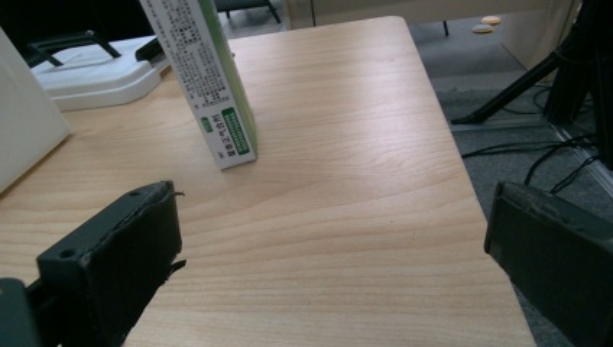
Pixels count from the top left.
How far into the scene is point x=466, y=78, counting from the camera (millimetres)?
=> Estimated at 1516 mm.
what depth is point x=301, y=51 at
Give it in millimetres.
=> 386 mm from the camera.
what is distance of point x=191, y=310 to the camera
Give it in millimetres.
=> Around 143 mm.
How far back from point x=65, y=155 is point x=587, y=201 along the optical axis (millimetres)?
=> Approximately 594 mm.
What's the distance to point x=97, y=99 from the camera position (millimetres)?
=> 351 mm or so.
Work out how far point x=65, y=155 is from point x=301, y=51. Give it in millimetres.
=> Somewhere around 271 mm.
